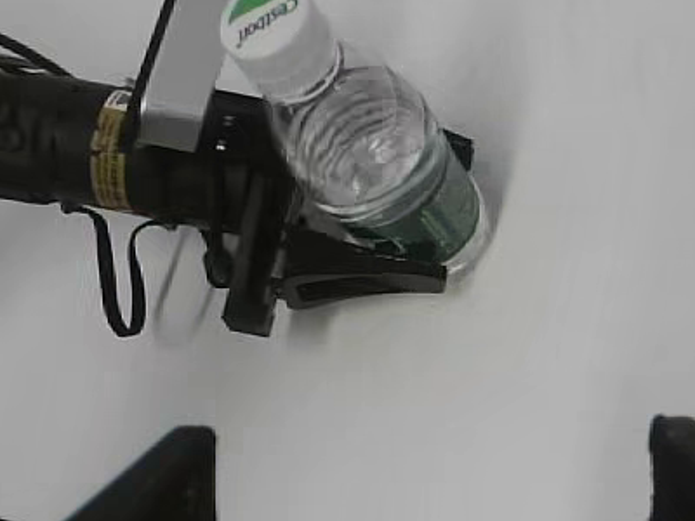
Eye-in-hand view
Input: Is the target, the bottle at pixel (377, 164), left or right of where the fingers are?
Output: Left, no doubt.
